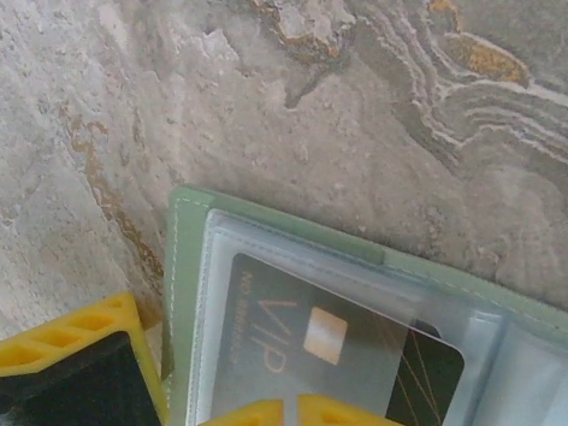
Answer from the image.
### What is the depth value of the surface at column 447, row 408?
9.4 centimeters

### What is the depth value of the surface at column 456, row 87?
8.8 centimeters

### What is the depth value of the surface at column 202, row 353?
13.7 centimeters

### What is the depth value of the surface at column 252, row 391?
12.7 centimeters

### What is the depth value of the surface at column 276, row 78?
11.1 centimeters

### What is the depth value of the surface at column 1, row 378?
9.3 centimeters

